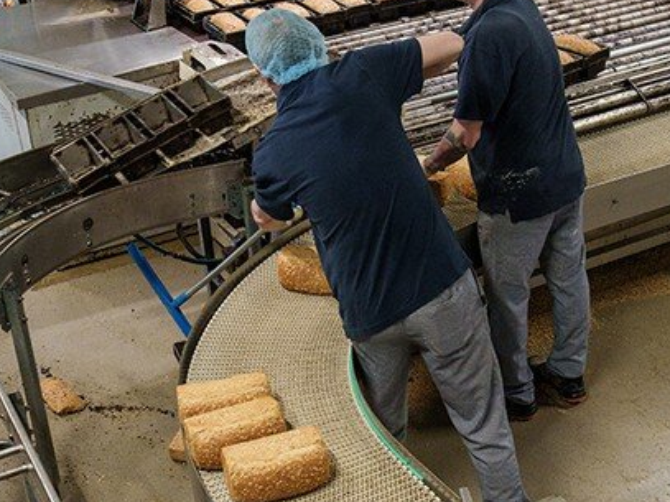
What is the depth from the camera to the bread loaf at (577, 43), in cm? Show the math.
Edge pixels: (553, 37), (601, 46)
Actual size across the view: about 17.8 cm
Apparent size = sqrt((601 - 553)^2 + (46 - 37)^2) = 49 px
Focal length: about 1140 px
Depth = focal length * actual size / apparent size = 1140 * 17.8 / 49 = 414.1 cm
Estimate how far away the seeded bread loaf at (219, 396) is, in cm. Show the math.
Edge pixels: (176, 405), (268, 380)
Actual size across the view: about 22.2 cm
Apparent size = sqrt((268 - 176)^2 + (405 - 380)^2) = 95 px
Depth = focal length * actual size / apparent size = 1140 * 22.2 / 95 = 266.4 cm
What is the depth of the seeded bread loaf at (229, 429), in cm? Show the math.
Edge pixels: (185, 449), (285, 420)
Actual size across the view: about 23.0 cm
Apparent size = sqrt((285 - 185)^2 + (449 - 420)^2) = 104 px
Depth = focal length * actual size / apparent size = 1140 * 23.0 / 104 = 252.1 cm
